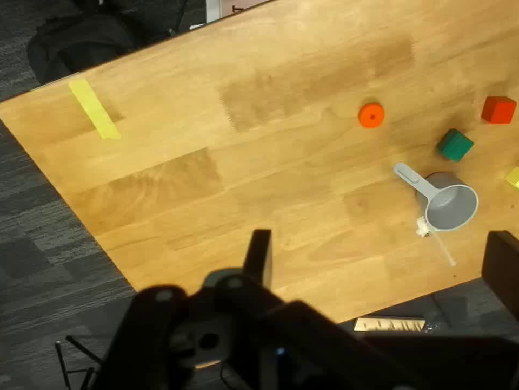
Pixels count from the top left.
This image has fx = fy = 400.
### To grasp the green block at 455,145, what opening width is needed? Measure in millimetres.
42 mm

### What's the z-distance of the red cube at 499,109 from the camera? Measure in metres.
0.576 m

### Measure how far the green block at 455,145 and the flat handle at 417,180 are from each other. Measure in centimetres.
7.8 cm

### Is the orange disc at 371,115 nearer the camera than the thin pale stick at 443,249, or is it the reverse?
The orange disc

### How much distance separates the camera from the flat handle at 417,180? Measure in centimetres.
58.5 cm

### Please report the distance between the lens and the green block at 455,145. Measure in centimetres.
58.9 cm

